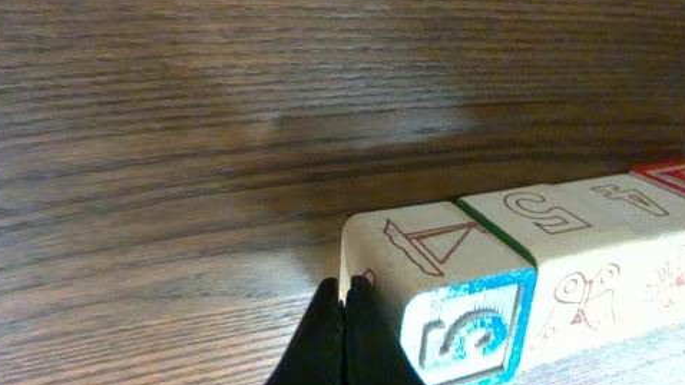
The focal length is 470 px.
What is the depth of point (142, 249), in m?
0.093
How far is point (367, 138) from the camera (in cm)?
10.4
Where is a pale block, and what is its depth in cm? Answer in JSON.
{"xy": [452, 279], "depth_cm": 8.6}
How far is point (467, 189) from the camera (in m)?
0.119
